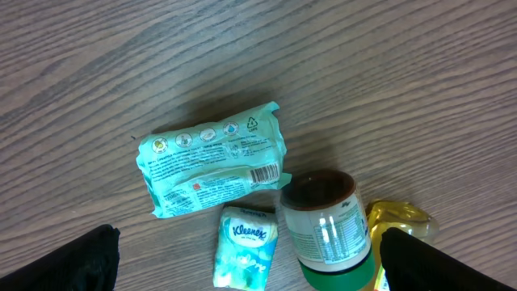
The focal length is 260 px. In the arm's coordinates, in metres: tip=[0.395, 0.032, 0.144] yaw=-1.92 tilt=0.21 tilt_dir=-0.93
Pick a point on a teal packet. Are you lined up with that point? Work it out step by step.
Teal packet: at (211, 162)
Spot straight below the gripper: (239, 147)
Error right in the image ≈ -0.022 m
Error up in the image ≈ -0.011 m
Image right, in the arm's axes = (cos(yaw), sin(yaw)) = (cos(-1.92), sin(-1.92)) = (-0.342, -0.940)
Image up, in the arm's axes = (-sin(yaw), cos(yaw)) = (0.940, -0.342)
Move = error right * image right + error up * image up = -0.022 * (-0.342, -0.940) + (-0.011) * (0.940, -0.342) = (-0.003, 0.024) m
Goal = tip + move = (0.395, 0.032) + (-0.003, 0.024) = (0.392, 0.056) m
Distance to move = sqrt((-0.003)^2 + 0.024^2) = 0.024 m
Lined up (within 0.02 m)? 0.024 >= 0.02, so no
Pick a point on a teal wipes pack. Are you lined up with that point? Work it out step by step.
Teal wipes pack: at (248, 230)
Spot straight below the gripper: (239, 147)
Error right in the image ≈ 0.007 m
Error up in the image ≈ -0.074 m
Image right, in the arm's axes = (cos(yaw), sin(yaw)) = (cos(-1.92), sin(-1.92)) = (-0.342, -0.940)
Image up, in the arm's axes = (-sin(yaw), cos(yaw)) = (0.940, -0.342)
Move = error right * image right + error up * image up = 0.007 * (-0.342, -0.940) + (-0.074) * (0.940, -0.342) = (-0.072, 0.019) m
Goal = tip + move = (0.395, 0.032) + (-0.072, 0.019) = (0.323, 0.051) m
Distance to move = sqrt((-0.072)^2 + 0.019^2) = 0.074 m
Lined up (within 0.02 m)? 0.074 >= 0.02, so no
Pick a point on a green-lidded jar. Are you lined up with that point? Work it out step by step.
Green-lidded jar: at (321, 204)
Spot straight below the gripper: (239, 147)
Error right in the image ≈ 0.059 m
Error up in the image ≈ -0.035 m
Image right, in the arm's axes = (cos(yaw), sin(yaw)) = (cos(-1.92), sin(-1.92)) = (-0.342, -0.940)
Image up, in the arm's axes = (-sin(yaw), cos(yaw)) = (0.940, -0.342)
Move = error right * image right + error up * image up = 0.059 * (-0.342, -0.940) + (-0.035) * (0.940, -0.342) = (-0.053, -0.043) m
Goal = tip + move = (0.395, 0.032) + (-0.053, -0.043) = (0.342, -0.011) m
Distance to move = sqrt((-0.053)^2 + (-0.043)^2) = 0.068 m
Lined up (within 0.02 m)? 0.068 >= 0.02, so no
